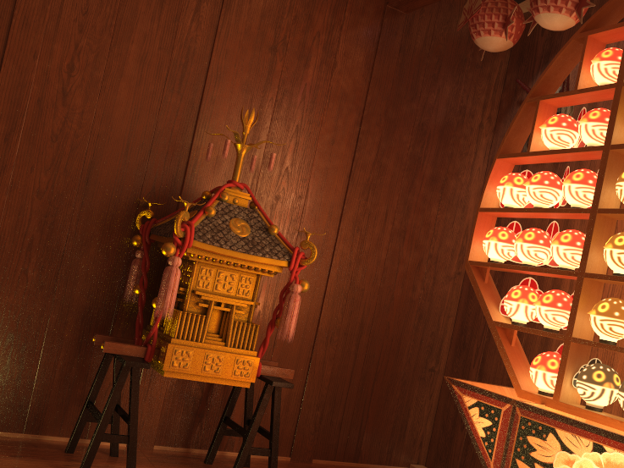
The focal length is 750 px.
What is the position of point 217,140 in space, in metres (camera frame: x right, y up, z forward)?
(-0.42, 0.42, 3.36)

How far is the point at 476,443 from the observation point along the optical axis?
258 centimetres

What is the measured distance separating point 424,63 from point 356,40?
16.1 inches

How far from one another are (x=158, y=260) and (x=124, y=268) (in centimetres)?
15

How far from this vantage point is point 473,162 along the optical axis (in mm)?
4027

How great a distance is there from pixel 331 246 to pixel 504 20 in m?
1.35

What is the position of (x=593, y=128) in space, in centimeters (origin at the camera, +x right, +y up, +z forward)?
(98, 37, 261)

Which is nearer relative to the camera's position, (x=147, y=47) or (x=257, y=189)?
(x=147, y=47)

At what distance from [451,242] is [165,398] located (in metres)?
1.69

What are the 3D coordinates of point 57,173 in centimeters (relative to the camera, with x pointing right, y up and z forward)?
(-104, 24, 307)

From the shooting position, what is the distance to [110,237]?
125 inches

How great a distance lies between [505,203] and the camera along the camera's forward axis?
9.72ft

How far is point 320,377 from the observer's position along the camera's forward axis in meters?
3.64

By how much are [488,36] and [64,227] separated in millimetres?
1844

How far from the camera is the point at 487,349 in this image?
3.74 meters

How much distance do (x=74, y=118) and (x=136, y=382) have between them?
3.67ft

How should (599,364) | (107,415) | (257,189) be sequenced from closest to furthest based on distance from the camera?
(599,364)
(107,415)
(257,189)

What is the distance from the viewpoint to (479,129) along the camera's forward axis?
4035mm

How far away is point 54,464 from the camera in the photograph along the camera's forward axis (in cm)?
277

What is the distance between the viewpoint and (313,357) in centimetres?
362

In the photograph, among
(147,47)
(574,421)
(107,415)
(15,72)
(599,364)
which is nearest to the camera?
(574,421)

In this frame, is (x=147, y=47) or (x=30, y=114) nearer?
(x=30, y=114)

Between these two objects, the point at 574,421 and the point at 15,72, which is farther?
the point at 15,72
